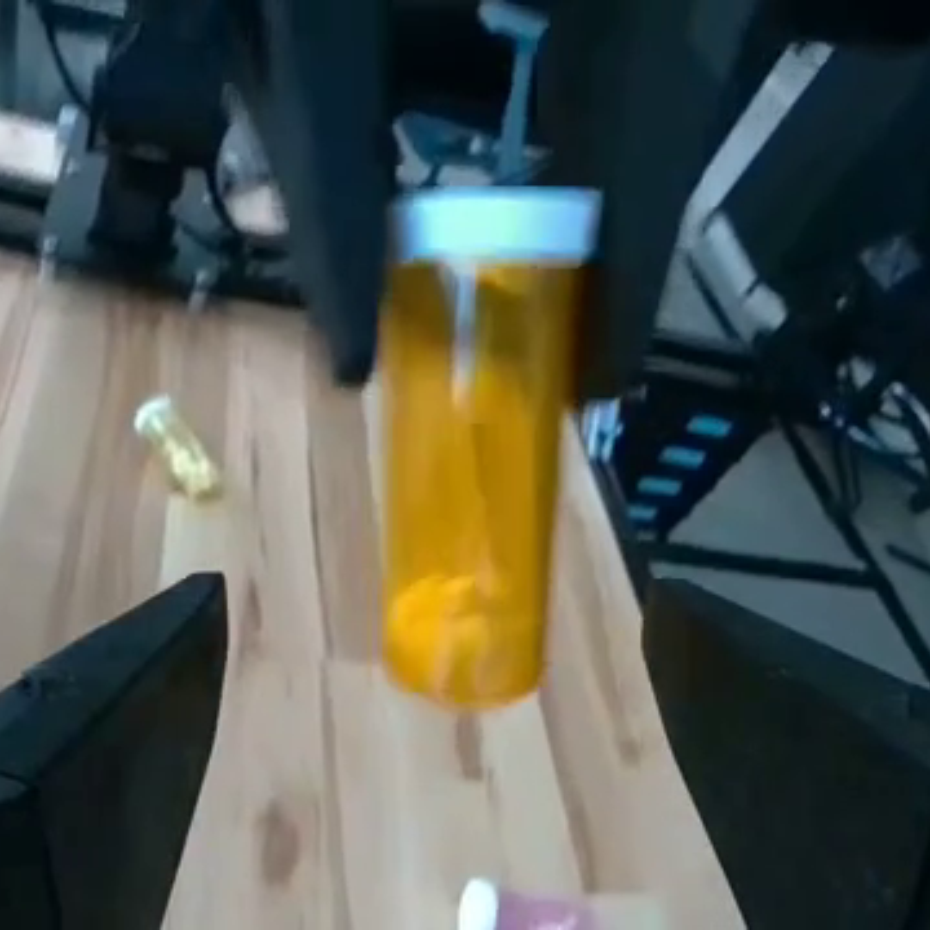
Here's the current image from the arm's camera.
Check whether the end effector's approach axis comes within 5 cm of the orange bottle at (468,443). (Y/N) Y
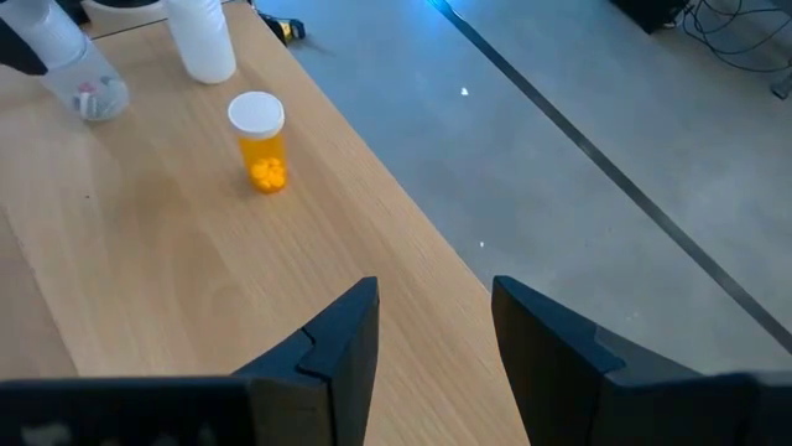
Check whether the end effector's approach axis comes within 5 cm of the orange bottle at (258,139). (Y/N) N
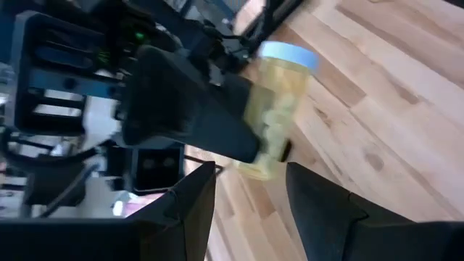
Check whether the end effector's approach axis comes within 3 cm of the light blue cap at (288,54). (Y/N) N
